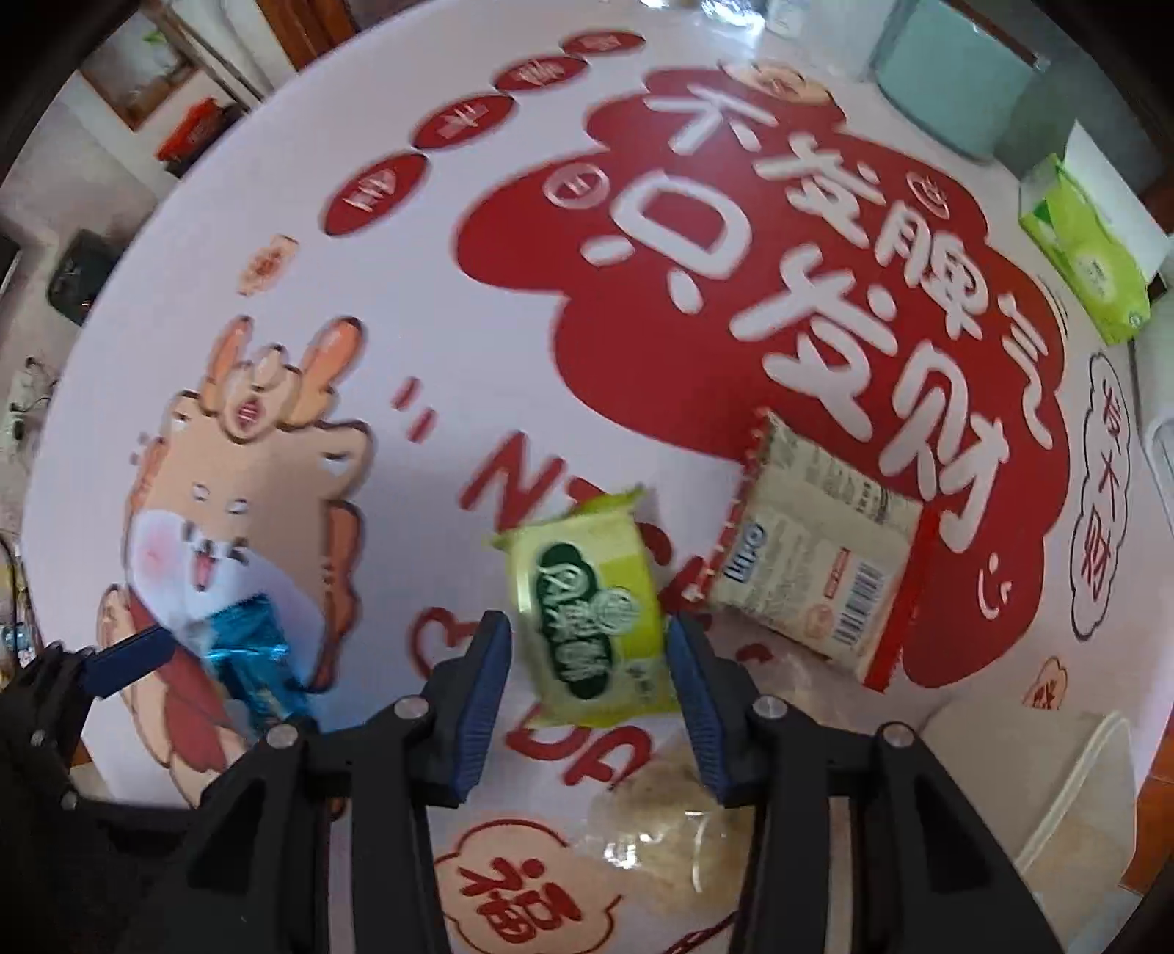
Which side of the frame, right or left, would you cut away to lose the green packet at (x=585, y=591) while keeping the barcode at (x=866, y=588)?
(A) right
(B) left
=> B
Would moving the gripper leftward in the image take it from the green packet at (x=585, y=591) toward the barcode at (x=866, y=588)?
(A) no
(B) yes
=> A
